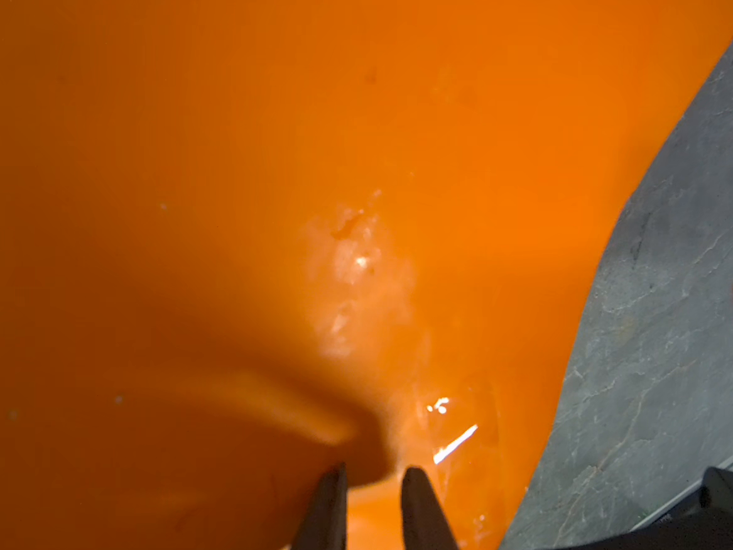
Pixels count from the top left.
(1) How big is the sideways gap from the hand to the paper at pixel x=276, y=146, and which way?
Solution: Left by 1.3 cm
